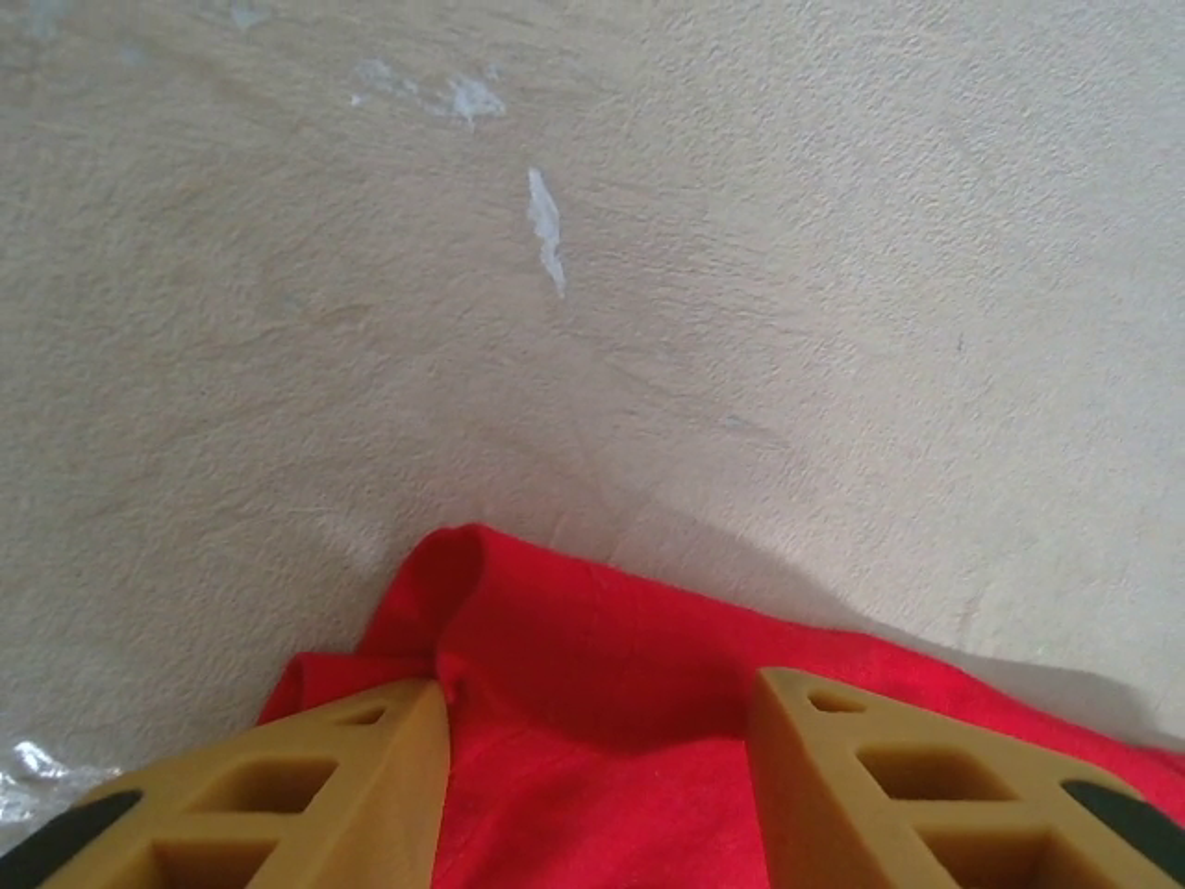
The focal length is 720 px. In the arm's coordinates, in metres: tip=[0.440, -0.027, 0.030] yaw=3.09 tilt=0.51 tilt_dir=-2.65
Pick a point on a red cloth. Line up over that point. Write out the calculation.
Red cloth: at (595, 680)
Spot straight below the gripper: (588, 699)
Gap right in the picture ≈ 0.001 m
Gap up in the picture ≈ 0.003 m
Picture right, in the arm's axes = (cos(yaw), sin(yaw)) = (cos(3.09), sin(3.09)) = (-0.999, 0.052)
Picture up, in the arm's axes = (-sin(yaw), cos(yaw)) = (-0.052, -0.999)
Move = gap right × picture right + gap up × picture up = 0.001 × (-0.999, 0.052) + 0.003 × (-0.052, -0.999) = (-0.001, -0.003) m
Target = tip + move = (0.440, -0.027) + (-0.001, -0.003) = (0.439, -0.030) m
Distance to move = √((-0.001)² + (-0.003)²) = 0.003 m
Lined up already (within 0.02 m)? 0.003 < 0.02, so yes
